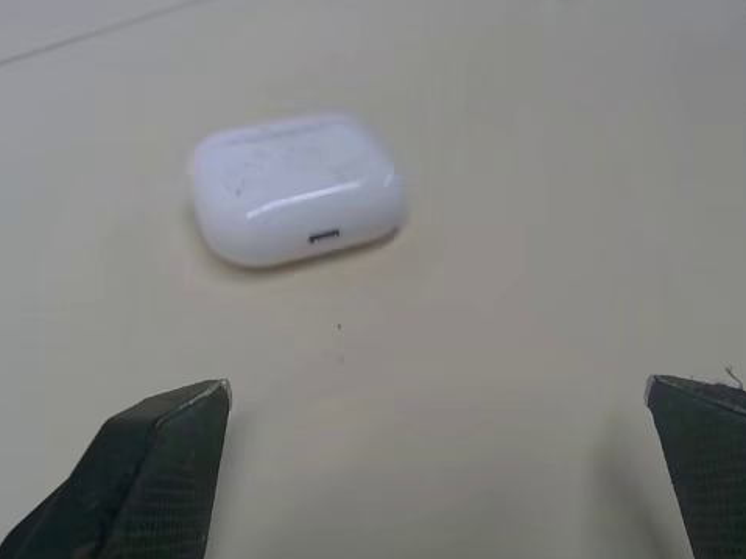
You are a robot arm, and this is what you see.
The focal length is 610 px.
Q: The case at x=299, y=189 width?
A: I'd put it at 1.9 inches.
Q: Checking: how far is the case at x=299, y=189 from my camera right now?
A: Maybe 5.6 inches.
